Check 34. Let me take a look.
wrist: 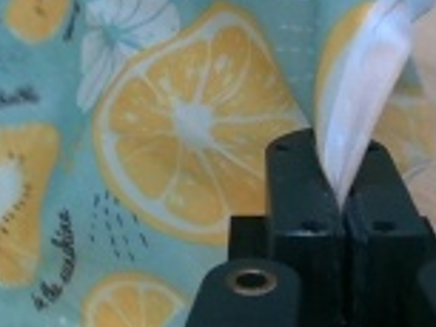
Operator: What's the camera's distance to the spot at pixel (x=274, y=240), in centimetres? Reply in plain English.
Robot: Relative to the camera, the spot at pixel (x=274, y=240) sits at a depth of 8.0 cm.
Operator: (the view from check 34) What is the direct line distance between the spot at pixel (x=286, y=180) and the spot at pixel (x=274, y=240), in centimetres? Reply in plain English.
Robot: In the real scene, the spot at pixel (x=286, y=180) and the spot at pixel (x=274, y=240) are separated by 1.5 cm, point to point.
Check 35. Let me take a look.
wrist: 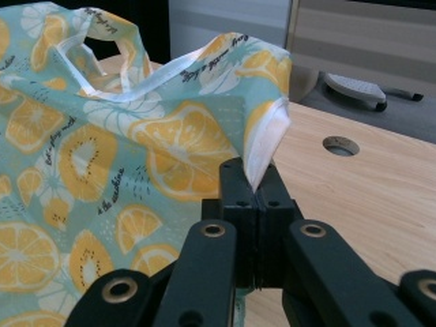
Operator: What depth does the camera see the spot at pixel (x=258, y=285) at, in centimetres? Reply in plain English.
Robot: The estimated depth of the spot at pixel (x=258, y=285) from the camera is 8.4 cm.
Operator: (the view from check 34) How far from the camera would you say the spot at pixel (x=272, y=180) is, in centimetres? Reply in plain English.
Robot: The spot at pixel (x=272, y=180) lies at roughly 9.3 cm from the camera.
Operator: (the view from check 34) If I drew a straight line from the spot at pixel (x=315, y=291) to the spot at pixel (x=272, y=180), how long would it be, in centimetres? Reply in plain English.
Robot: The Euclidean distance from the spot at pixel (x=315, y=291) to the spot at pixel (x=272, y=180) measures 1.9 cm.
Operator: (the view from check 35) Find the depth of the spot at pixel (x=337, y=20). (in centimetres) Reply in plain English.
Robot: The spot at pixel (x=337, y=20) sits 124.9 cm from the camera.
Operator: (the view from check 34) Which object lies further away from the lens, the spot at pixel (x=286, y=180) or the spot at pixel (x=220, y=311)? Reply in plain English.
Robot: For the spot at pixel (x=286, y=180) versus the spot at pixel (x=220, y=311), the deeper object is the spot at pixel (x=286, y=180).
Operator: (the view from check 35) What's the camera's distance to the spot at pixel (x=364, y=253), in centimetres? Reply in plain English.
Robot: The distance from the camera to the spot at pixel (x=364, y=253) is 27.1 cm.
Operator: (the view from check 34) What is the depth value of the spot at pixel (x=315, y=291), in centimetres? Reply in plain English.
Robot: The scene depth at the spot at pixel (x=315, y=291) is 8.0 cm.
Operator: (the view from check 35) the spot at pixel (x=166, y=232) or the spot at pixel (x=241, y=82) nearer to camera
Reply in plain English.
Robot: Of the spot at pixel (x=166, y=232) and the spot at pixel (x=241, y=82), the one in front from the camera's view is the spot at pixel (x=241, y=82).
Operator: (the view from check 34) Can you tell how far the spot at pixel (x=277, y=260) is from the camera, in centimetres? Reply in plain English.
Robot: The distance from the camera to the spot at pixel (x=277, y=260) is 8.0 cm.
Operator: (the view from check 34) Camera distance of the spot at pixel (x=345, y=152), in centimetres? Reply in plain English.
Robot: Along the camera's viewing axis, the spot at pixel (x=345, y=152) is 9.3 cm out.
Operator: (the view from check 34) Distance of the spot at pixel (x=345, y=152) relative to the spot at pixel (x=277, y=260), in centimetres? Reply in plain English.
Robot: The distance separating the spot at pixel (x=277, y=260) and the spot at pixel (x=345, y=152) is roughly 2.2 cm.
